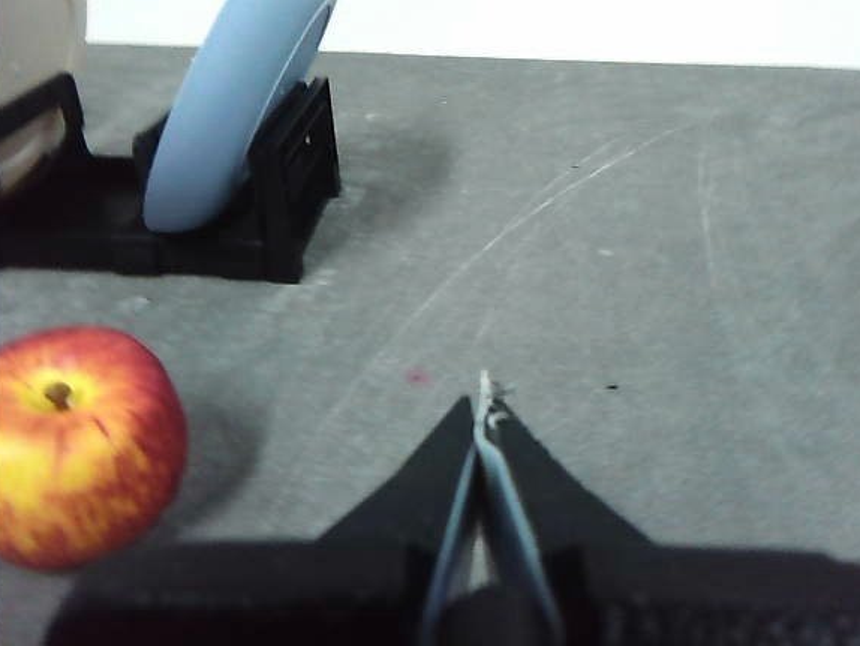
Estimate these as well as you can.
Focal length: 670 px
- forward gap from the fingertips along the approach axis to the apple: 5.1 centimetres
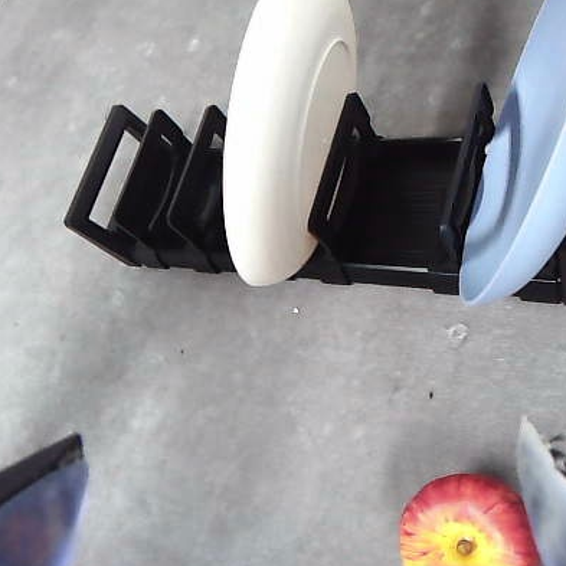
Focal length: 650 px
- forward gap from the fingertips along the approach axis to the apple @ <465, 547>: 14.2 centimetres
